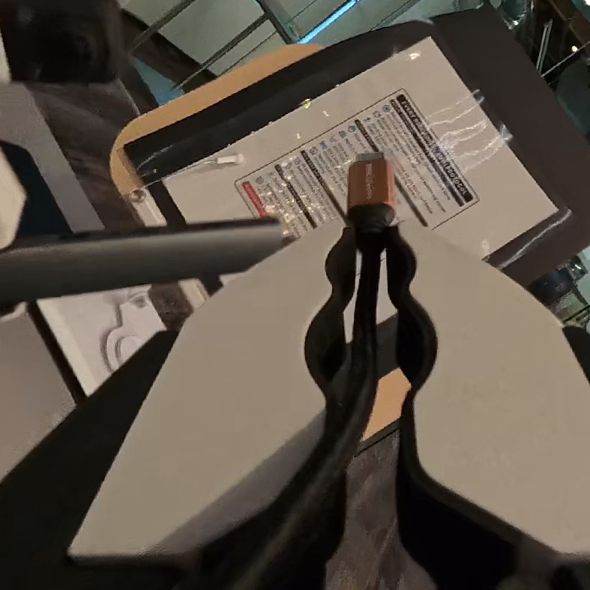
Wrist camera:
Comparing how far the spot at column 441, row 32 and the spot at column 244, row 315 are from the camera, the nearer is the spot at column 244, row 315.
Going straight from the spot at column 244, row 315 to the spot at column 107, row 207 covers 244.0 centimeters.
The depth of the spot at column 114, row 472 is 7.8 centimeters.
